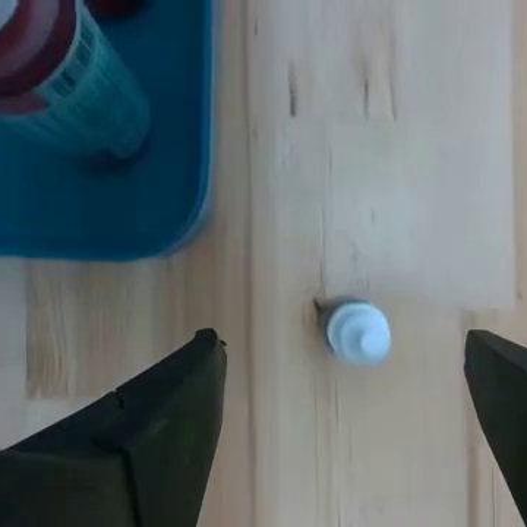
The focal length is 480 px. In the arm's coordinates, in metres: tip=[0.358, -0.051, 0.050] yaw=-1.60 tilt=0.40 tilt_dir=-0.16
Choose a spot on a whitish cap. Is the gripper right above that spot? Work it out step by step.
Whitish cap: at (354, 330)
Where the gripper would land: (334, 334)
Offset right in the image: about 0.005 m
Offset up in the image: about 0.002 m
Image right, in the arm's axes = (cos(yaw), sin(yaw)) = (cos(-1.60), sin(-1.60)) = (-0.029, -1.000)
Image up, in the arm's axes = (-sin(yaw), cos(yaw)) = (1.000, -0.029)
Move = offset right * image right + offset up * image up = 0.005 * (-0.029, -1.000) + 0.002 * (1.000, -0.029) = (0.002, -0.005) m
Target = tip + move = (0.358, -0.051) + (0.002, -0.005) = (0.360, -0.056) m
Distance to move = sqrt(0.002^2 + (-0.005)^2) = 0.005 m
Lined up (within 0.02 m)? 0.005 < 0.02, so yes
